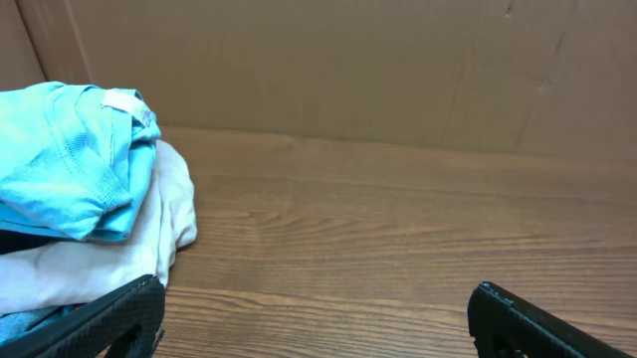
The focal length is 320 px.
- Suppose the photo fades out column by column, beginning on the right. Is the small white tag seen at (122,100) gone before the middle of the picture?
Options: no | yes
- no
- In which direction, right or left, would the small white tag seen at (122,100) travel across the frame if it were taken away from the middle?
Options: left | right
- left
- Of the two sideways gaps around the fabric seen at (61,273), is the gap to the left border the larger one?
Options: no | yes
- no
